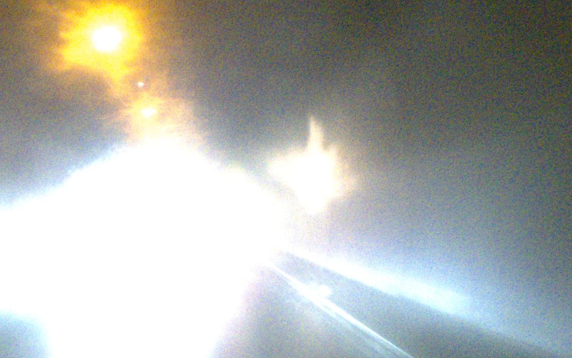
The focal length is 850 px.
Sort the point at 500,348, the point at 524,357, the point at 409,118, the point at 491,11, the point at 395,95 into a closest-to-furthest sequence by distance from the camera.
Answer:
the point at 524,357 → the point at 500,348 → the point at 491,11 → the point at 409,118 → the point at 395,95

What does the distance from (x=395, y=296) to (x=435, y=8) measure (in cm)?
565

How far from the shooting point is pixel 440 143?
13602 millimetres

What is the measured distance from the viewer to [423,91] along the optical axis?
14237 mm

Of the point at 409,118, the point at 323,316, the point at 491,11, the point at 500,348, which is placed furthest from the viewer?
the point at 409,118

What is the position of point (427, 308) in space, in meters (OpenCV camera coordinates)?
(2.26, 1.97, 13.61)

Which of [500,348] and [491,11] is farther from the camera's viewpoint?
[491,11]

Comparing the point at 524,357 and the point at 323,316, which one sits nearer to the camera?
the point at 524,357

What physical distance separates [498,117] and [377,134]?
24.6 ft

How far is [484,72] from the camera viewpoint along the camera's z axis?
1109 centimetres

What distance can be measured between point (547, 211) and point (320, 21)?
24.5 ft

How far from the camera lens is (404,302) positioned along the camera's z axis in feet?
48.4

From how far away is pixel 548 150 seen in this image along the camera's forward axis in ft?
31.0

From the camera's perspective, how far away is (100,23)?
52.7 feet

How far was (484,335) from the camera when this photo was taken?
412 inches

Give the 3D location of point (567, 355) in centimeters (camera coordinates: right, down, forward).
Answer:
(273, 164, 835)

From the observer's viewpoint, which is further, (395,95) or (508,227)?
(395,95)

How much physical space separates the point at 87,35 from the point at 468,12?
306 inches

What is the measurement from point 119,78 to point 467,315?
1272 cm

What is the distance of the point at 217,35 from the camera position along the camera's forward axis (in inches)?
669

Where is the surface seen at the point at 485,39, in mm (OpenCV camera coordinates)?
(2567, -1708, 11221)

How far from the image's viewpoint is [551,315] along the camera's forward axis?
899 cm

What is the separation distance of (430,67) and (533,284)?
4804mm
